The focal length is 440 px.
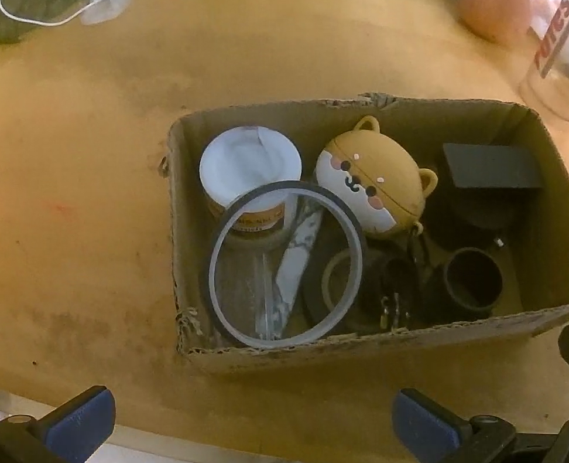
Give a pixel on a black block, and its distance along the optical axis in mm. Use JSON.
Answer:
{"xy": [490, 166], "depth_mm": 241}

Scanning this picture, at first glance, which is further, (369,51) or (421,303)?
(369,51)

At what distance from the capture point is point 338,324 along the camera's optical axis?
235 mm

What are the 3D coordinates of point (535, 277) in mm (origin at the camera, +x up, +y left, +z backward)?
(-25, -165, -251)

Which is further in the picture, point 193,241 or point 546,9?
point 546,9

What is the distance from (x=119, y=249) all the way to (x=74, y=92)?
169 mm

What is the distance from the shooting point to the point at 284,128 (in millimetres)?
249

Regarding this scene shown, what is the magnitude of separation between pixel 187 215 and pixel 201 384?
0.328ft

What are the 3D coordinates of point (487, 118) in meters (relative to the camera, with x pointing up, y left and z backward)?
(0.078, -0.133, -0.258)

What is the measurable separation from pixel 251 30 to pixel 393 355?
1.005ft

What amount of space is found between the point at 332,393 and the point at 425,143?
0.17 meters

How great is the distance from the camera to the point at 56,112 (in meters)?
0.33

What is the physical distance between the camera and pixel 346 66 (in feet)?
1.17

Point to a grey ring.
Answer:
(285, 273)

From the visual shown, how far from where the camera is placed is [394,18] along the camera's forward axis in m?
0.40

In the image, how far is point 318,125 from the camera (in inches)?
9.87

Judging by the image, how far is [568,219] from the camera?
22.1cm

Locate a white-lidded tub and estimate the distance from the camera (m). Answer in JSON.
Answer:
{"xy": [250, 165], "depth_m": 0.229}

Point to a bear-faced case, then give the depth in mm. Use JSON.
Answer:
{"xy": [370, 183], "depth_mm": 234}

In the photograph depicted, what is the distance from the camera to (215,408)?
0.766 feet
